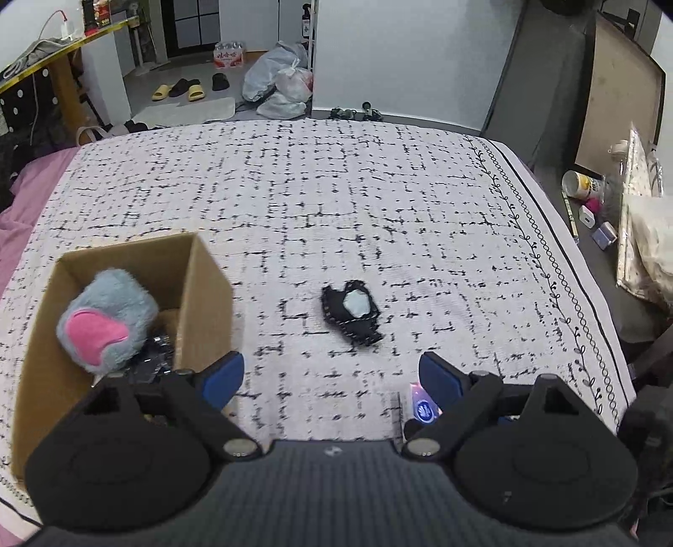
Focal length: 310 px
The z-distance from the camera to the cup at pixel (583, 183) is forty-nine centimetres.
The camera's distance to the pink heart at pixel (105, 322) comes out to eighteen centimetres.
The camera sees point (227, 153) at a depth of forty-five centimetres.
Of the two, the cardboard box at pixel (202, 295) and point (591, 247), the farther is point (591, 247).
